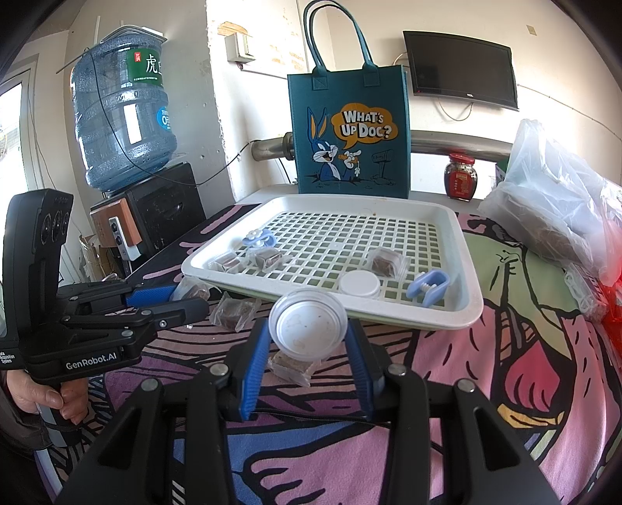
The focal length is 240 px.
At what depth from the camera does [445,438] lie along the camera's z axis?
0.179 ft

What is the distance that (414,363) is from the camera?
160 mm

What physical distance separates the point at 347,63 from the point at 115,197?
5.195 feet

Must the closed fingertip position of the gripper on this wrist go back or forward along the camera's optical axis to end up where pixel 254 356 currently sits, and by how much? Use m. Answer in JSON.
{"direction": "back", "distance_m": 0.040}

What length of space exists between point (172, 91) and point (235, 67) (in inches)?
7.50

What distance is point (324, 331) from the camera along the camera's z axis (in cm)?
12.5

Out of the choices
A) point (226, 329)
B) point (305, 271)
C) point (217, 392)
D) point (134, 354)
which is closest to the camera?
point (217, 392)

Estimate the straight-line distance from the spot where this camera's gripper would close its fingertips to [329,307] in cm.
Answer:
1.6

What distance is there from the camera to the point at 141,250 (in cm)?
44.1

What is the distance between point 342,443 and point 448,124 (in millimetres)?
1699

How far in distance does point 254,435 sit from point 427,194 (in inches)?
22.12

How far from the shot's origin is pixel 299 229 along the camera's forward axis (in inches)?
14.11

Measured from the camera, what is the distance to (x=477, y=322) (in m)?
0.178

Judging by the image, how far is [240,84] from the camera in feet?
1.674

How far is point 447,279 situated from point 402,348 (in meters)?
0.076

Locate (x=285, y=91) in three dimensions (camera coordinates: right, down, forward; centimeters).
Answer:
(-8.4, -63.9, 72.6)

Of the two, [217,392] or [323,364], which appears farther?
[323,364]

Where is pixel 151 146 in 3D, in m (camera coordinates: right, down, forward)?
(-0.349, -0.258, 0.398)

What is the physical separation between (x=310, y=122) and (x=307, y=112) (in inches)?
0.98

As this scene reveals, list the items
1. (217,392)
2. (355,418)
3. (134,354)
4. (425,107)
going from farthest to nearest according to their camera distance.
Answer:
(425,107), (355,418), (134,354), (217,392)

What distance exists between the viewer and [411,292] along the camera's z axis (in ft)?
0.648

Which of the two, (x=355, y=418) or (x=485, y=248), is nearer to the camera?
(x=355, y=418)

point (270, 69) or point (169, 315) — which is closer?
point (169, 315)

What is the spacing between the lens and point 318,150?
494mm

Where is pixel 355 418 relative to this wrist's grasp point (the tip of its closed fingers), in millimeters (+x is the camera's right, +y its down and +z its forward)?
(31, 67, 3)

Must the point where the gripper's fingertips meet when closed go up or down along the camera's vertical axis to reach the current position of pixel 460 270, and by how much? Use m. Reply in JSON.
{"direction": "up", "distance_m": 0.028}

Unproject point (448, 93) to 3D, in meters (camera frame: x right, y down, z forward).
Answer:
(0.856, -1.032, 0.992)
